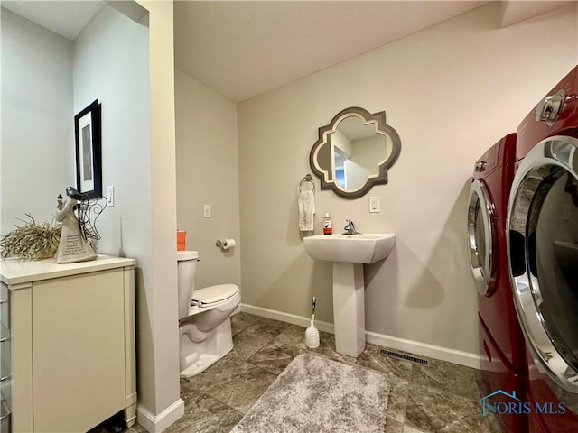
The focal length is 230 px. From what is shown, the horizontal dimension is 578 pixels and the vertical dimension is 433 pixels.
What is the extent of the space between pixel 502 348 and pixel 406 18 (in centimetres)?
190

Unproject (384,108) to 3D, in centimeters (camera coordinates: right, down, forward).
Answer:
(72, -82, 170)

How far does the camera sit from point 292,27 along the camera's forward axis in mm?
1521

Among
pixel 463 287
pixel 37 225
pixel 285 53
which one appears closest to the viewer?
pixel 37 225

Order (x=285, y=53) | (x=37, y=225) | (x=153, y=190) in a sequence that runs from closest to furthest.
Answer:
1. (x=153, y=190)
2. (x=37, y=225)
3. (x=285, y=53)

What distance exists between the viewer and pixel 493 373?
100cm

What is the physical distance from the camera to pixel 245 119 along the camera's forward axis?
2.38 meters

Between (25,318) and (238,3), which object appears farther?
(238,3)

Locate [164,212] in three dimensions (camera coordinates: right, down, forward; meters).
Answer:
(-0.58, -0.02, 1.06)

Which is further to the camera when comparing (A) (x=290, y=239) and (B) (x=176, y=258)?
(A) (x=290, y=239)

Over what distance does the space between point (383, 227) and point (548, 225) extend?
1046 mm

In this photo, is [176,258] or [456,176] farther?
[456,176]

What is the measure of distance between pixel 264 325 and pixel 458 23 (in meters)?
2.69

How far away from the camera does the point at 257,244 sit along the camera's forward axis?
7.59 ft

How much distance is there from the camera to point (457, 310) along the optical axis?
1.47 meters

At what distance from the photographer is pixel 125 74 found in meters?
1.13

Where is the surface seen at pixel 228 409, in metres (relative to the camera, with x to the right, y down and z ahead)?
(-0.30, 0.97, 1.12)

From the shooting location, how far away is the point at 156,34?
3.43 feet

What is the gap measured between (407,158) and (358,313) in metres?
1.16

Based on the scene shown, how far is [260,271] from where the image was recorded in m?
2.30

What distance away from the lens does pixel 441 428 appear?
1011 millimetres

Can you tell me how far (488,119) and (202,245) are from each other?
229 cm

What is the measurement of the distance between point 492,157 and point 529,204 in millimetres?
392
